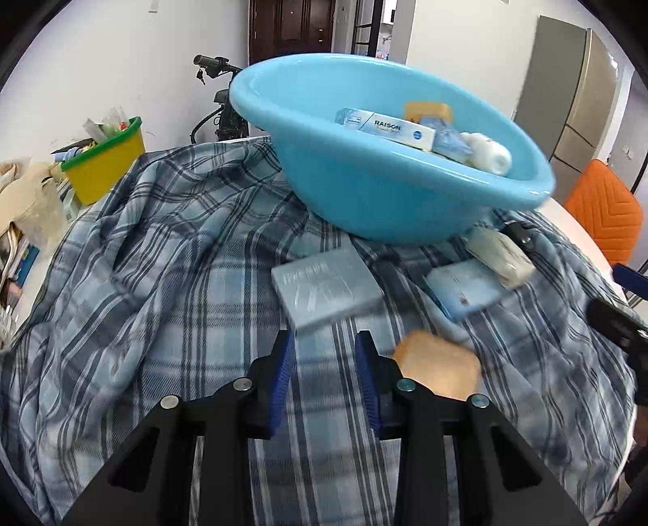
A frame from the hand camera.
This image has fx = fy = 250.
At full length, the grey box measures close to 6.5 cm.
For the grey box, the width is 4.6 cm.
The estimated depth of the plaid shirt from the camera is 12.1 cm.
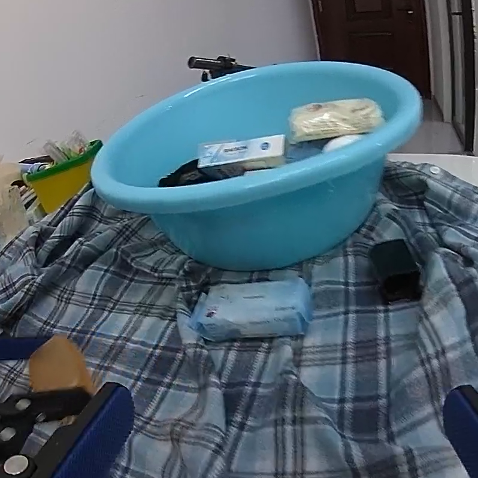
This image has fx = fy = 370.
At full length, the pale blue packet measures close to 8.8 cm.
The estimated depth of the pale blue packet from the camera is 25.0 cm.
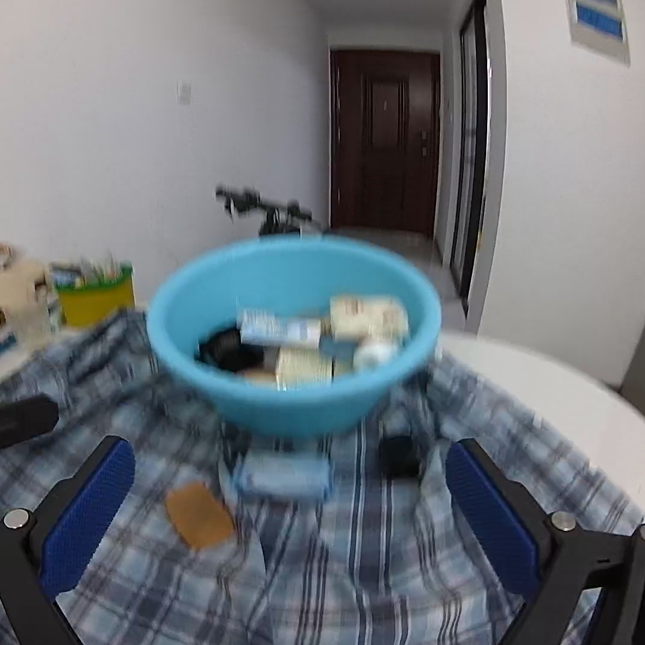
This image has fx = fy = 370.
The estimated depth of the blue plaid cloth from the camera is 20.0 cm.
